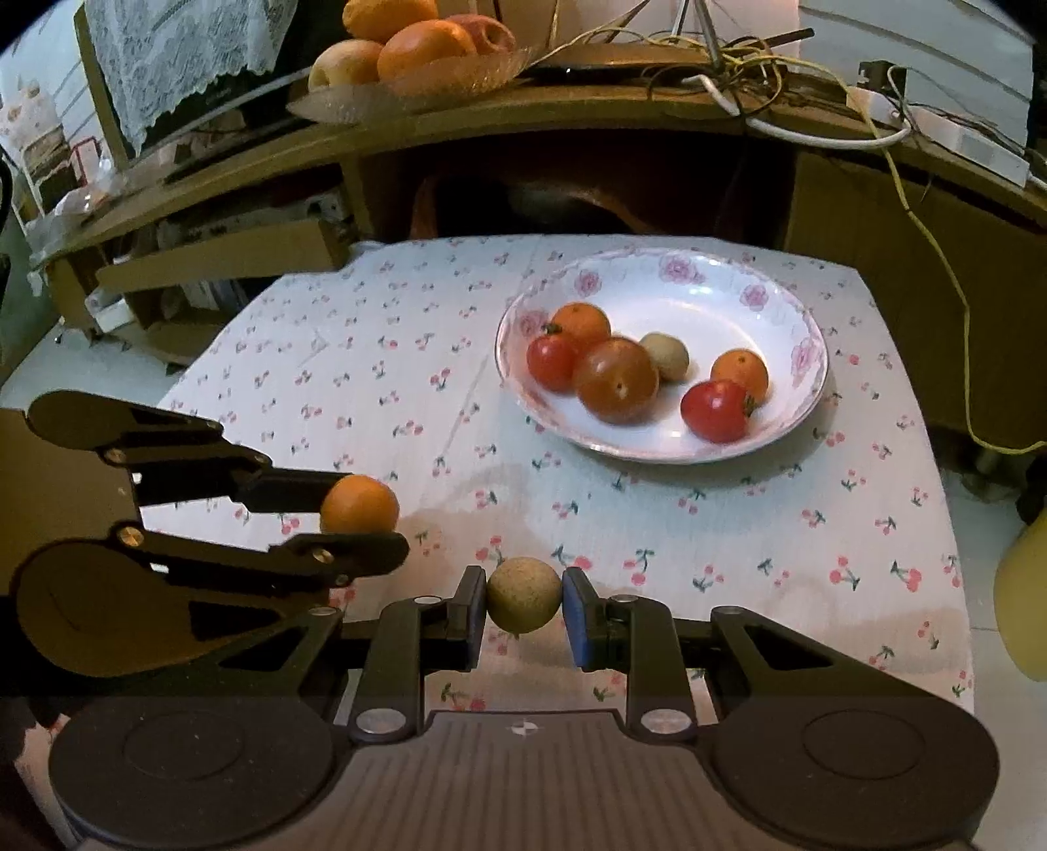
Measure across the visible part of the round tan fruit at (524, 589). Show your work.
Physical size ≈ 2.2 cm
Opposite edges: (524, 557), (524, 633)
Size in the image = 633 - 557 = 76 px
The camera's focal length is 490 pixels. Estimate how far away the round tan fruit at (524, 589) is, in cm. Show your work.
Depth = focal length * physical size / size in the image = 490 * 2.2 / 76 = 14.2 cm
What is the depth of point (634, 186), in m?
0.399
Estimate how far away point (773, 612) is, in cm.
17.3
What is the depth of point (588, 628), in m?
0.098
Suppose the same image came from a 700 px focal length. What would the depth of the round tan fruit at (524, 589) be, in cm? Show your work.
Depth = focal length * physical size / size in the image = 700 * 2.2 / 76 = 20.3 cm
